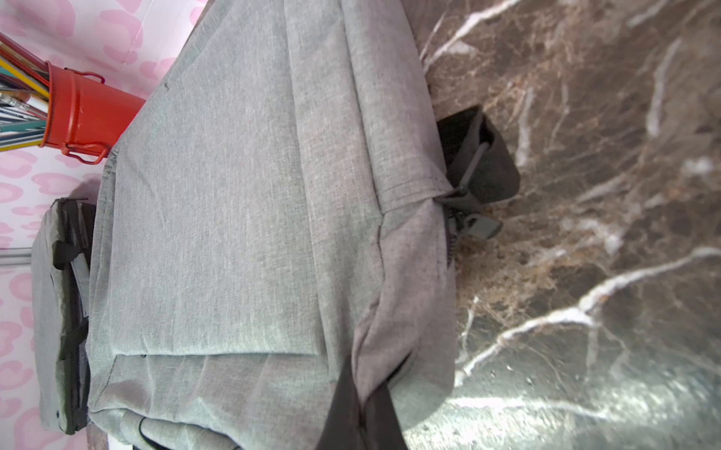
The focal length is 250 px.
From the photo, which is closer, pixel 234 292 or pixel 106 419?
pixel 234 292

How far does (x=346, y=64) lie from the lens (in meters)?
0.114

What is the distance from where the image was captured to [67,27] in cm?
33.1

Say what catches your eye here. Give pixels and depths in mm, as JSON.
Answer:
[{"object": "gray laptop bag", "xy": [242, 217], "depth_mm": 149}, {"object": "marble table", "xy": [604, 195], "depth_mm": 129}]

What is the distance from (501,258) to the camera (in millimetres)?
152

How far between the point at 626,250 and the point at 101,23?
0.588 metres

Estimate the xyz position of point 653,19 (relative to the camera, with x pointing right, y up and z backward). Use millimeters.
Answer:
(143, 93, -122)

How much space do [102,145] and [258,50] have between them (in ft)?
1.096

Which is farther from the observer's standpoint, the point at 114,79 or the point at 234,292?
the point at 114,79

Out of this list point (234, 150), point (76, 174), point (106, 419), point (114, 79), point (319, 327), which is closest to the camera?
point (319, 327)

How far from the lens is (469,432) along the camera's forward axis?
0.519ft

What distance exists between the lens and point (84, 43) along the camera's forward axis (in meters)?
0.349

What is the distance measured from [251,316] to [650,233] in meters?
0.200

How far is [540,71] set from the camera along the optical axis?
5.68 inches

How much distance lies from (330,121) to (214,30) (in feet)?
0.511

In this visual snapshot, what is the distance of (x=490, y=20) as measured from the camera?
15.8 cm

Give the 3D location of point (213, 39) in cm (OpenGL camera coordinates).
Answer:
(-10.9, 13.1, -18.9)

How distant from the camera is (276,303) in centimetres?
12.2
